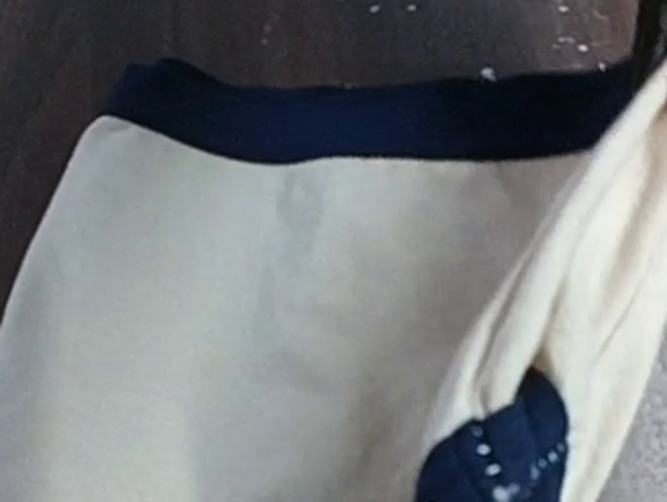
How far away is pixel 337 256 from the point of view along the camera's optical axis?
0.455ft

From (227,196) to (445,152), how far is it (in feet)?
0.16

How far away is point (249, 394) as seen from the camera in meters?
0.13

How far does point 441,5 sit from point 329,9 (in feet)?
0.10

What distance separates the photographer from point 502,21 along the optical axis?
172 mm

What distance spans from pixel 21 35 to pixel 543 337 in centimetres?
16.9

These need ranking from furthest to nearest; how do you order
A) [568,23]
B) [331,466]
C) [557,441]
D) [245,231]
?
[568,23]
[245,231]
[331,466]
[557,441]

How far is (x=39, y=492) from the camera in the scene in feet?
0.39

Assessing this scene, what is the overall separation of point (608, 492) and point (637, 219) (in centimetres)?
6.6

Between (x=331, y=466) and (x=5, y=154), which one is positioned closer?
(x=331, y=466)

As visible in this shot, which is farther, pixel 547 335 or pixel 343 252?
pixel 343 252

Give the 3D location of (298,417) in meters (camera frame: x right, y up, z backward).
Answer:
(-0.007, -0.030, -0.125)

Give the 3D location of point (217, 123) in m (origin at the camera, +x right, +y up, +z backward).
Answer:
(-0.027, 0.029, -0.154)

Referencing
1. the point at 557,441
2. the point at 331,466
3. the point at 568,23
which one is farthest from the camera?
the point at 568,23

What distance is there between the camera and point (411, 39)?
0.17m

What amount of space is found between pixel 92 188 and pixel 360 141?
0.06 m

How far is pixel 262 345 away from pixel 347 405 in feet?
0.07

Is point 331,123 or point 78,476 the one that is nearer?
point 78,476

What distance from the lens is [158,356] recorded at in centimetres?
13.1

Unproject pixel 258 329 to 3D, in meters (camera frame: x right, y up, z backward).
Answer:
(-0.015, -0.015, -0.133)

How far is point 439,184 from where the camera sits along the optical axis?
14.5 centimetres

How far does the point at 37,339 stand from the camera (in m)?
0.13

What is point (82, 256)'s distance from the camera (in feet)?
0.46
